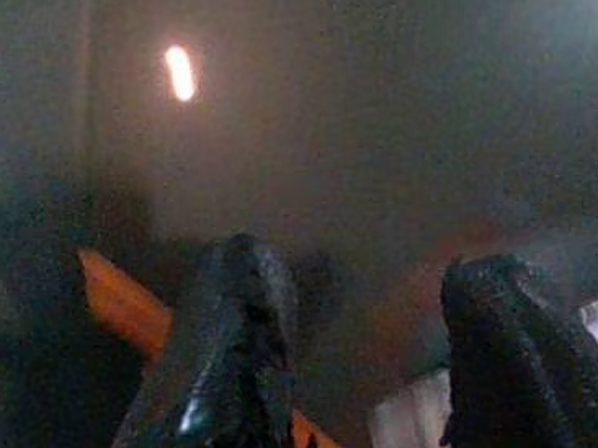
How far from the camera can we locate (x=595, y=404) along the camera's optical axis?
63mm

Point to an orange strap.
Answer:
(124, 303)

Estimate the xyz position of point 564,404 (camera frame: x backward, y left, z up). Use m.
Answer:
(-0.065, -0.026, -0.018)

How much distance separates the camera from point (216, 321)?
7.2cm

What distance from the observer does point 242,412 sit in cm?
6.6

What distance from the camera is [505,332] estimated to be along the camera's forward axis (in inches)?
2.99

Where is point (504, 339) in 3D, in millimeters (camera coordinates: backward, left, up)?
(-76, -24, -13)

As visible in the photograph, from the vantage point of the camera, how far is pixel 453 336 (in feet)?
0.313

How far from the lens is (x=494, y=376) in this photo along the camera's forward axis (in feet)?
0.260

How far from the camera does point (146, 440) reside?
0.206 feet

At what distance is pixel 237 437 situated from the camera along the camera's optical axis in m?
0.064
